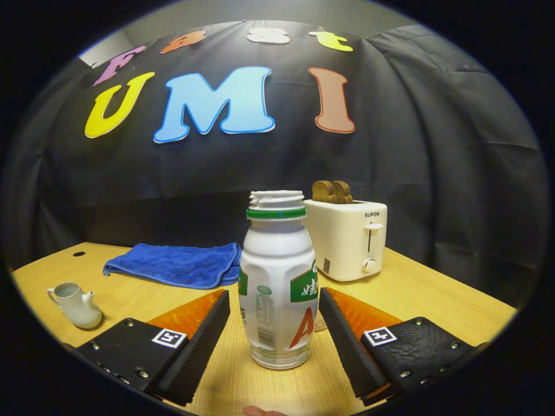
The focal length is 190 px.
[INFO] depth at the white toaster @ x=348, y=240: 0.29 m.
[INFO] depth at the blue towel @ x=174, y=264: 0.33 m.
[INFO] depth at the spot at x=376, y=228: 0.28 m.
[INFO] depth at the spot at x=266, y=265: 0.09 m.
[INFO] depth at the spot at x=191, y=107: 0.41 m.
[INFO] depth at the spot at x=416, y=268: 0.32 m.
[INFO] the spot at x=250, y=238 distance from the white toaster @ x=348, y=240: 0.24 m.
